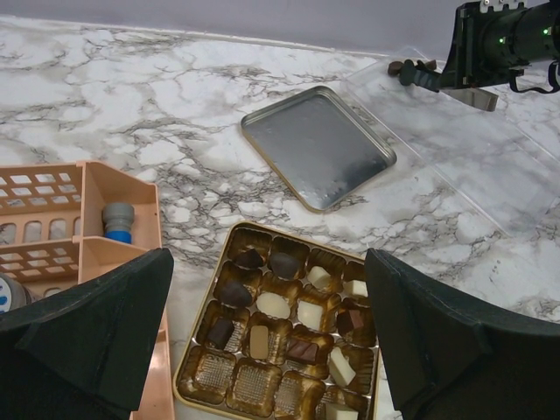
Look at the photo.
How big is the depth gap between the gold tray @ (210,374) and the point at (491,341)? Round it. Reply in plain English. Taking the point at (491,341) as the reference, the gold tray @ (210,374) is farther away by 27 cm.
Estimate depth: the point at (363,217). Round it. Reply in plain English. The z-distance from the camera to the point at (363,217) is 48 cm.
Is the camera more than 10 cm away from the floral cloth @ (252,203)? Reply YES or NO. The camera can't see the floral cloth from here.
